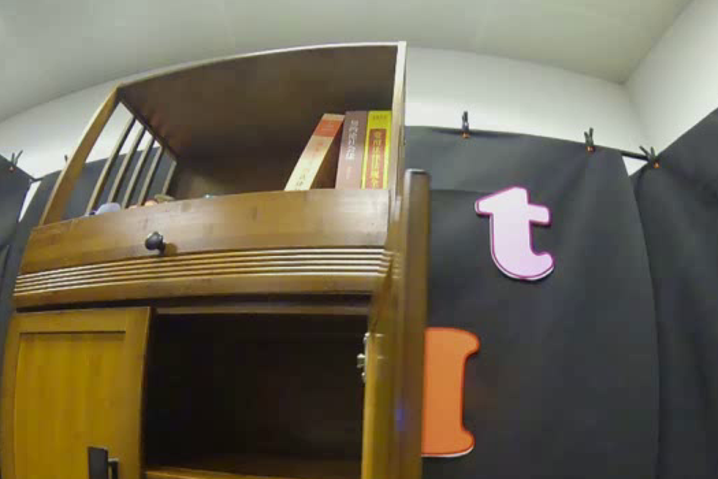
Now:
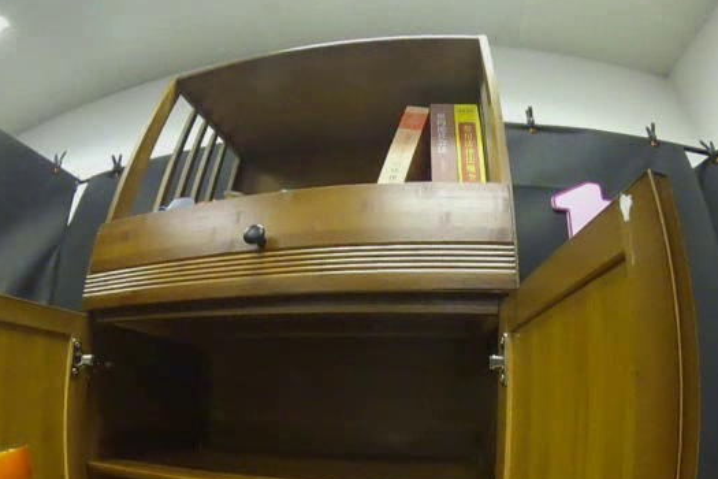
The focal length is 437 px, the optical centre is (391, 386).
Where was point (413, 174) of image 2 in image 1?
[319, 180]
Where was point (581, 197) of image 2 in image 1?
[506, 202]
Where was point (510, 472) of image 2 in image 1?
[369, 467]
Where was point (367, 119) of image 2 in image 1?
[293, 125]
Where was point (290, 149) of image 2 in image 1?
[228, 153]
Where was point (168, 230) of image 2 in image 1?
[88, 235]
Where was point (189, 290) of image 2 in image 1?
[101, 292]
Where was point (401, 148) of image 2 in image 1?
[312, 155]
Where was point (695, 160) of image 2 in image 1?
[633, 165]
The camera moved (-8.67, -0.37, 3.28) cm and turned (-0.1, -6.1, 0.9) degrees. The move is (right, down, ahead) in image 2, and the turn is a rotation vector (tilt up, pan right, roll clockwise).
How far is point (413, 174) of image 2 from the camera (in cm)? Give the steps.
In image 1: (319, 180)
Lens distortion: too large to triangulate
Depth ≈ 62.4 cm
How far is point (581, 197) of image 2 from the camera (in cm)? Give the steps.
In image 1: (506, 202)
Lens distortion: too large to triangulate
Depth ≈ 92.3 cm
